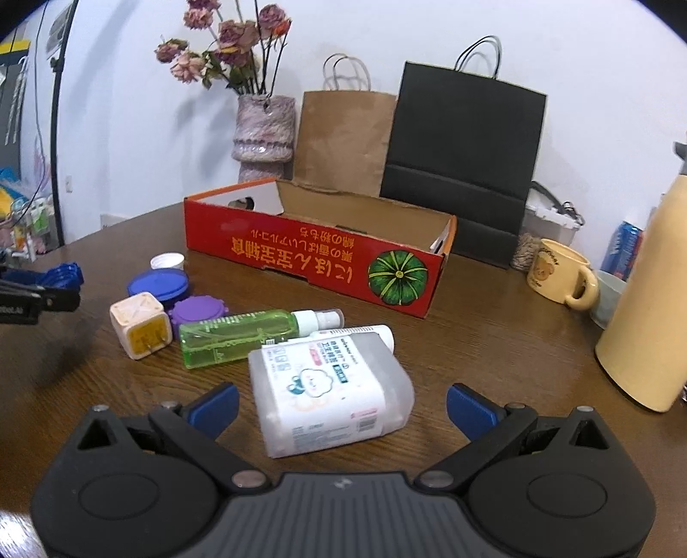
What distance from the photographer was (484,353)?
0.28 meters

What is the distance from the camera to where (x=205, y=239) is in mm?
375

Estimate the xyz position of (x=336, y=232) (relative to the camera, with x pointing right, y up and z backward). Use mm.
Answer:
(-8, 76, -306)

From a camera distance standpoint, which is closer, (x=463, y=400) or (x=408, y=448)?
(x=463, y=400)

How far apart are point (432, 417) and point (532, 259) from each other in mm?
433

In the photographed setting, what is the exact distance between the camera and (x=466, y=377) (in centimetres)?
24.9

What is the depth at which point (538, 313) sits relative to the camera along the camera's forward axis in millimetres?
379

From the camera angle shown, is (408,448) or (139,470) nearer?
(139,470)

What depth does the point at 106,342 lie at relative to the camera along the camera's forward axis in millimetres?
215

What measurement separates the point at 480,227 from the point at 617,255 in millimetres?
332

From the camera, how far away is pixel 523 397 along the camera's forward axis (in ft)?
0.77

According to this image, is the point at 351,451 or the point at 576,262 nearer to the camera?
the point at 351,451

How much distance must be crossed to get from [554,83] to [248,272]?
0.67 m

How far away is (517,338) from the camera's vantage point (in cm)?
31.4

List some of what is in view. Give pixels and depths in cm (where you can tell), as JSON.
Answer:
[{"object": "small white tube", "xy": [383, 335]}, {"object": "translucent cotton-swab box", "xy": [331, 386], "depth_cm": 16.2}, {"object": "tall cream thermos", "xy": [649, 301]}]

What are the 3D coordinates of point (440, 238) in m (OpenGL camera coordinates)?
(0.145, 0.109, -0.463)

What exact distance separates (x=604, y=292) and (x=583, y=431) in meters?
0.42

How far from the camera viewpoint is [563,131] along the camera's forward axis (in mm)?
448
